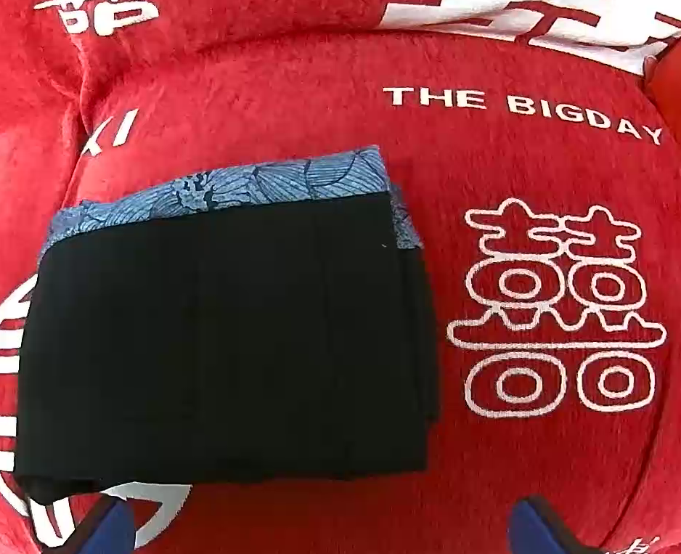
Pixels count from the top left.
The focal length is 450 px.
Operator: Pixel 671,528 — depth?
A. 27.3cm
B. 52.7cm
Robot: A
Operator: Is pixel 678,293 more remote from the camera than pixel 133,409?
A. No
B. Yes
Robot: B
Operator: Along the viewing direction, how far away is pixel 560,247?
A. 32.3cm
B. 49.8cm
Robot: A
